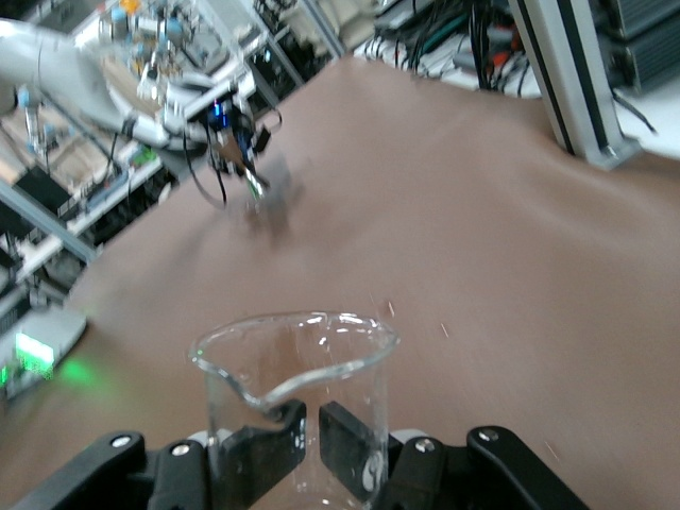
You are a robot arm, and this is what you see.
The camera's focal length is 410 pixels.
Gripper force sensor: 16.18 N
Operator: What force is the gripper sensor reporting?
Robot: The gripper force sensor reports 16.18 N.
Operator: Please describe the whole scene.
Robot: A black two-fingered gripper is around a clear glass beaker in front of a brown surface. Another robot arm with a tool on its end reaches over the same surface, and a green light glows at the left. Metal frames, cables and other equipment fill the background.
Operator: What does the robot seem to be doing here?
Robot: Gripping a clear glass beaker
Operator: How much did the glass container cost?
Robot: Can't tell from the photo
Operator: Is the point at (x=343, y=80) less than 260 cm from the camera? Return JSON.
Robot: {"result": true}
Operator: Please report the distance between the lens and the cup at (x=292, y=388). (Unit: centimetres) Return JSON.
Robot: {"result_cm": 9.4}
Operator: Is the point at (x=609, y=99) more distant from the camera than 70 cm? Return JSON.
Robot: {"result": false}
